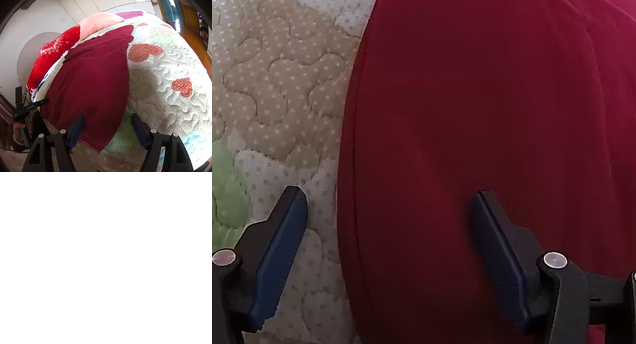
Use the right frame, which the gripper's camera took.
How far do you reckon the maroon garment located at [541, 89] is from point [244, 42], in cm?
14.8 cm

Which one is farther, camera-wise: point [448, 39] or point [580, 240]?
point [448, 39]

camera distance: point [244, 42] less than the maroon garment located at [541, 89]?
yep

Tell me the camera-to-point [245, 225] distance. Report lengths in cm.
10.4 cm

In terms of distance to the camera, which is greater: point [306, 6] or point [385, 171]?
point [306, 6]

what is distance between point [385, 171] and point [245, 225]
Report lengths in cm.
5.6 cm

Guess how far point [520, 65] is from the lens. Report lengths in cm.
15.6 cm

